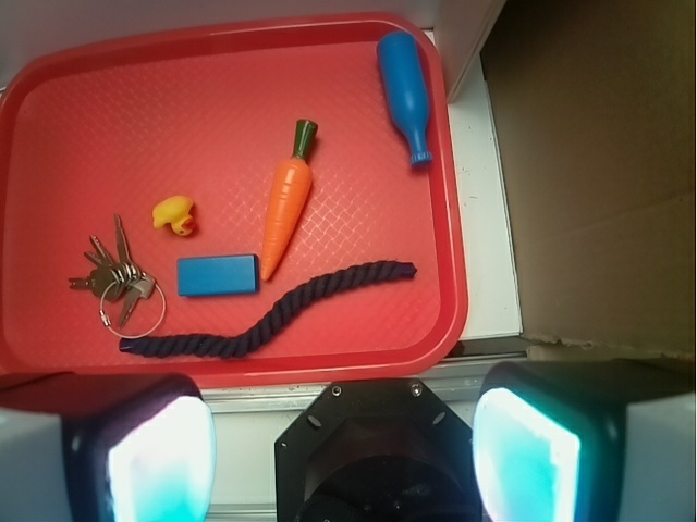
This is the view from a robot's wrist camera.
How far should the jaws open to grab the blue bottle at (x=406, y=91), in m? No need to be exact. Approximately 0.03 meters.
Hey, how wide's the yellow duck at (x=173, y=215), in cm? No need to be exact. Approximately 3 centimeters.
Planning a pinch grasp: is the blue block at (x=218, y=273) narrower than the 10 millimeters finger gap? No.
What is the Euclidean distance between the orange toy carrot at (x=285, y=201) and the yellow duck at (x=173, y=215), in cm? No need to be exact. Approximately 9 centimeters.
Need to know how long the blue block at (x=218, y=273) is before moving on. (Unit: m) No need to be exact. Approximately 0.06 meters.
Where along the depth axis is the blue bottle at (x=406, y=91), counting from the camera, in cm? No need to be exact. Approximately 27 centimeters.
